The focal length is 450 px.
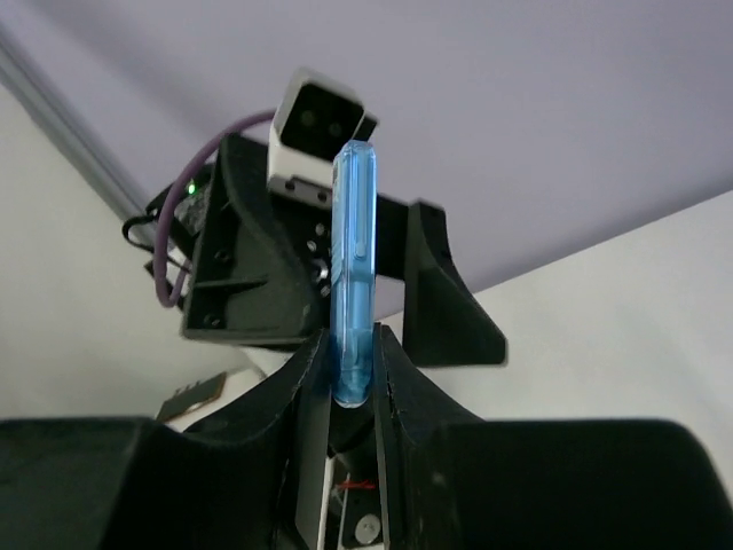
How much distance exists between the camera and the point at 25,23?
583 millimetres

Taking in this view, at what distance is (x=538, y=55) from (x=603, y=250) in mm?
276

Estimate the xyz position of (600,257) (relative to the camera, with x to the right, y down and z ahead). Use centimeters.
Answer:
(32.1, -2.9, 62.3)

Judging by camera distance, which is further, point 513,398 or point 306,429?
point 513,398

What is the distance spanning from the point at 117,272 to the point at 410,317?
29.38 inches

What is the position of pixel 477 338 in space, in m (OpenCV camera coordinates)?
(0.048, 0.027, 0.202)

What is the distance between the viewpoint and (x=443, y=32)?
552 millimetres

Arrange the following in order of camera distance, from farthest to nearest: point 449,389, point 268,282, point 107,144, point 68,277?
point 68,277 → point 107,144 → point 449,389 → point 268,282

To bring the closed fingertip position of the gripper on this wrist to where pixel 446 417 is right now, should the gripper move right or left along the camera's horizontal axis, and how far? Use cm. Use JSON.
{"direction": "right", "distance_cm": 1.8}

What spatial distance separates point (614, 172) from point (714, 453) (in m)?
0.392

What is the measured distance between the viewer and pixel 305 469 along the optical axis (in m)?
0.081

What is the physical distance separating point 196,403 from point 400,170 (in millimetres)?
588

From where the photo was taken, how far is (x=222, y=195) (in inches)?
8.48

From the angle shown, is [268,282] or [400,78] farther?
[400,78]

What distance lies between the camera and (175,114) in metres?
0.631

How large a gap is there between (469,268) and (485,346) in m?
0.537

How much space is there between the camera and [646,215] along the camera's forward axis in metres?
0.647

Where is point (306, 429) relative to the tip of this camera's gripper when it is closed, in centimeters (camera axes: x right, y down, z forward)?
(-0.6, 0.8, -6.7)

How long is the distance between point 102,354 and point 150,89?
23.06 inches

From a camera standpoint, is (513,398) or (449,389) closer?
(513,398)

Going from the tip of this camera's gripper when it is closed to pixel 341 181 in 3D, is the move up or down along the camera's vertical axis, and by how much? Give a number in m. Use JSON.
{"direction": "up", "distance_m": 0.051}

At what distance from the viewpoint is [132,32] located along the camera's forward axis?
22.78 inches

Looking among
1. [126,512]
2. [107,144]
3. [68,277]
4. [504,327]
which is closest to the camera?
[126,512]

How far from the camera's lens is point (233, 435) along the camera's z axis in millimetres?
66

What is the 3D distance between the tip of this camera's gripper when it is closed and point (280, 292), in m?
0.035

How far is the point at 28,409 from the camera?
3.424 ft

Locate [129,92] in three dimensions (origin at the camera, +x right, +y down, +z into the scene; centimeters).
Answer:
(-33.0, -25.7, 62.0)
